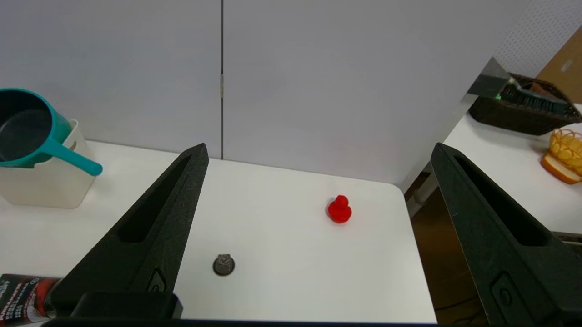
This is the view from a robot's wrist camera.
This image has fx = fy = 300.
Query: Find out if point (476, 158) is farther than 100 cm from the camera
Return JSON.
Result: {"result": false}
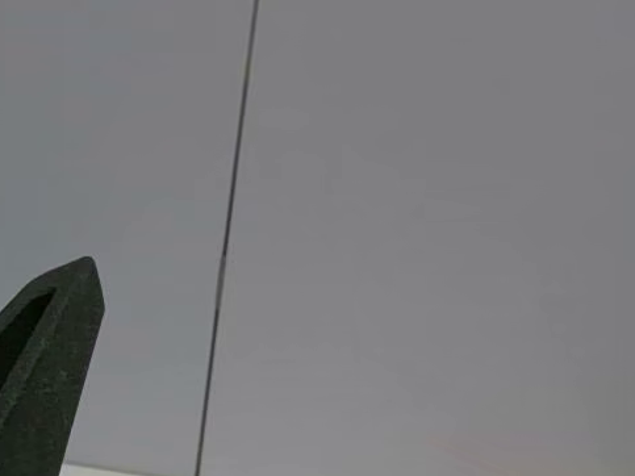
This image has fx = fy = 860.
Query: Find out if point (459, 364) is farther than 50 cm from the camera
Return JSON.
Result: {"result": true}
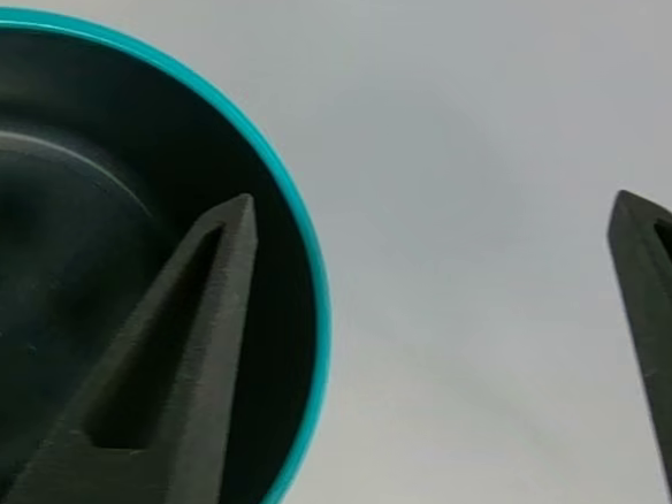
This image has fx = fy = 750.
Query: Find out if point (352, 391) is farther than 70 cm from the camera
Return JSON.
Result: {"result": false}
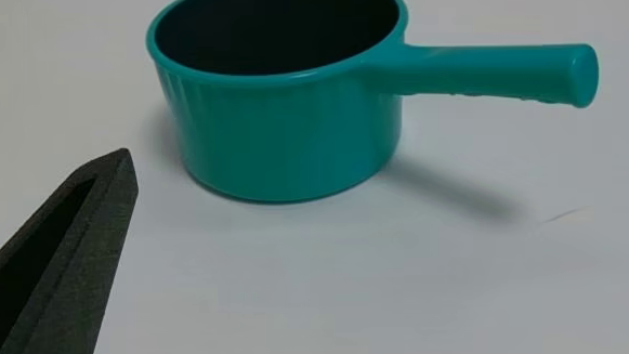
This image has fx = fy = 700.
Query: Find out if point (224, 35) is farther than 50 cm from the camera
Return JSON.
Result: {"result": false}
